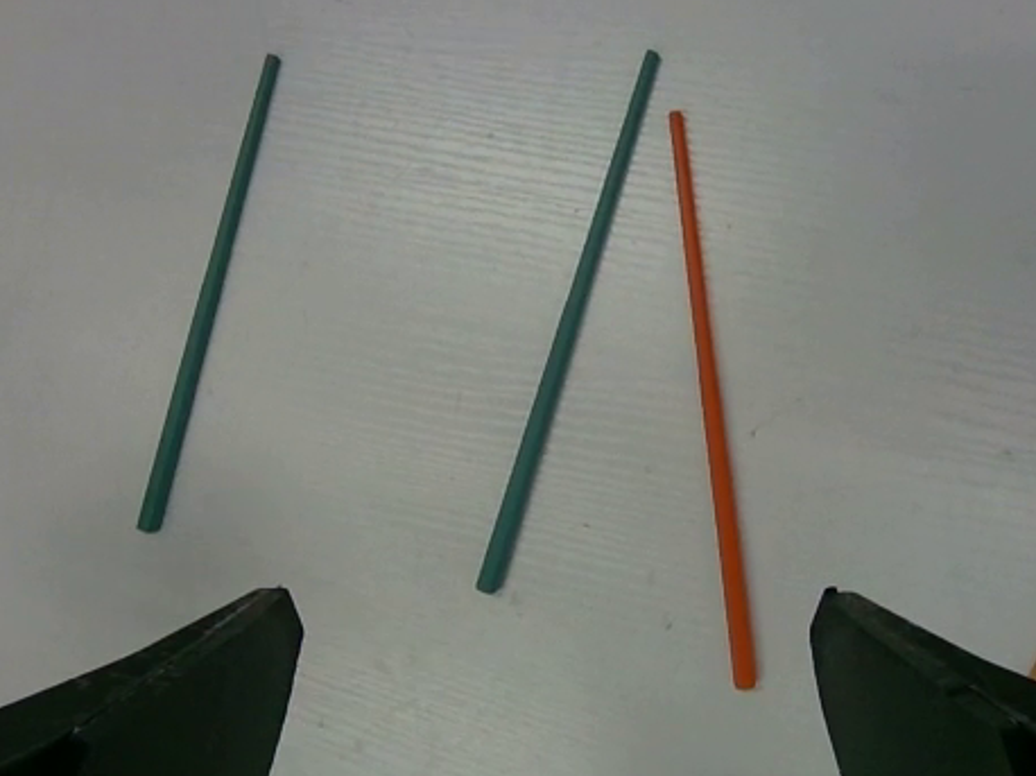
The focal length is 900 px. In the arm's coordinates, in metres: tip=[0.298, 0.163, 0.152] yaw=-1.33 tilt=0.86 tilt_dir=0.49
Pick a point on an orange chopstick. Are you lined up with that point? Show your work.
Orange chopstick: pixel (724, 501)
Going straight down, the gripper lands at: (680, 533)
Error right in the image: about 0.015 m
Error up in the image: about 0.011 m
Image right, in the arm's axes = (cos(yaw), sin(yaw)) = (cos(-1.33), sin(-1.33)) = (0.238, -0.971)
Image up, in the arm's axes = (-sin(yaw), cos(yaw)) = (0.971, 0.238)
Move = error right * image right + error up * image up = 0.015 * (0.238, -0.971) + 0.011 * (0.971, 0.238) = (0.014, -0.012) m
New position = tip + move = (0.298, 0.163) + (0.014, -0.012) = (0.312, 0.151) m
Distance to move = sqrt(0.014^2 + (-0.012)^2) = 0.018 m
Lined up (within 0.02 m)? 0.018 < 0.02, so yes
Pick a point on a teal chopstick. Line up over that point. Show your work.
Teal chopstick: pixel (548, 392)
Going straight down, the gripper lands at: (680, 533)
Error right in the image: about -0.044 m
Error up in the image: about 0.047 m
Image right, in the arm's axes = (cos(yaw), sin(yaw)) = (cos(-1.33), sin(-1.33)) = (0.238, -0.971)
Image up, in the arm's axes = (-sin(yaw), cos(yaw)) = (0.971, 0.238)
Move = error right * image right + error up * image up = -0.044 * (0.238, -0.971) + 0.047 * (0.971, 0.238) = (0.035, 0.054) m
New position = tip + move = (0.298, 0.163) + (0.035, 0.054) = (0.333, 0.217) m
Distance to move = sqrt(0.035^2 + 0.054^2) = 0.064 m
Lined up before the move (within 0.02 m)? 0.064 >= 0.02, so no
